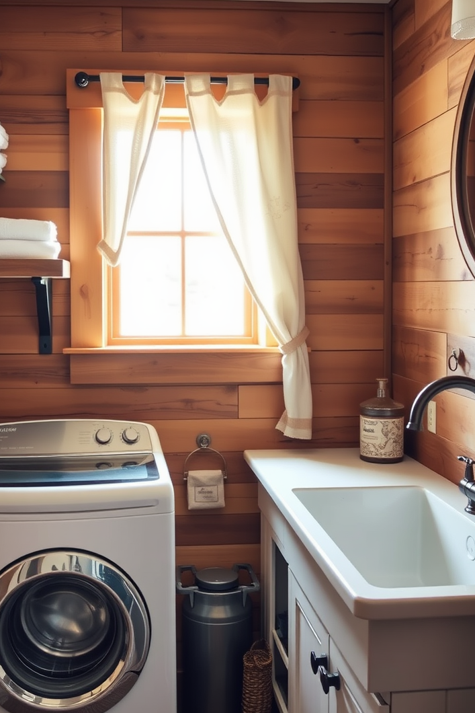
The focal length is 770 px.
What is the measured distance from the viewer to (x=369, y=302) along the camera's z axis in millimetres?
2768

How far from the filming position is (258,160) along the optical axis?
8.50 feet

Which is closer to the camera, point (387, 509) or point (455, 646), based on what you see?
point (455, 646)

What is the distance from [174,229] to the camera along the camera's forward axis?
2760 millimetres

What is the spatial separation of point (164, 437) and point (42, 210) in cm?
88

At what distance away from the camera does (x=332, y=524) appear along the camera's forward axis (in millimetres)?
2123

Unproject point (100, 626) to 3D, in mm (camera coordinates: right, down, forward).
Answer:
(-382, 752, 2136)

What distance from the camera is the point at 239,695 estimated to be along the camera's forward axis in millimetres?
2527

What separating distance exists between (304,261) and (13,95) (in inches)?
45.0

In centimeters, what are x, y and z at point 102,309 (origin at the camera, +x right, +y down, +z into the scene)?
(-47, -16, 265)

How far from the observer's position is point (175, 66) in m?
2.64

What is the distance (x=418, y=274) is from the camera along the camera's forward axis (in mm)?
2506

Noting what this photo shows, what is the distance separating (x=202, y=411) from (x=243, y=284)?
484 millimetres

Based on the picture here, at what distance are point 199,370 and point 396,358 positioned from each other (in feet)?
2.28

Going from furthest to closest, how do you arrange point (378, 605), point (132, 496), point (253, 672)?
point (253, 672) > point (132, 496) > point (378, 605)

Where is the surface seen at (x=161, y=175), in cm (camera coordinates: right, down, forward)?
(-27, -64, 274)

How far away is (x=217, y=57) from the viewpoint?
2.64 meters

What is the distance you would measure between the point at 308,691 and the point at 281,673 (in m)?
0.58

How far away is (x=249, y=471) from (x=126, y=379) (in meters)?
0.55

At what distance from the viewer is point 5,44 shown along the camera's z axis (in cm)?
259

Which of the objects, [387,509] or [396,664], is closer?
[396,664]

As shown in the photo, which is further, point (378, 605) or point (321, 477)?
point (321, 477)

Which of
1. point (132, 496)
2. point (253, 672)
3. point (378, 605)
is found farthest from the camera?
point (253, 672)
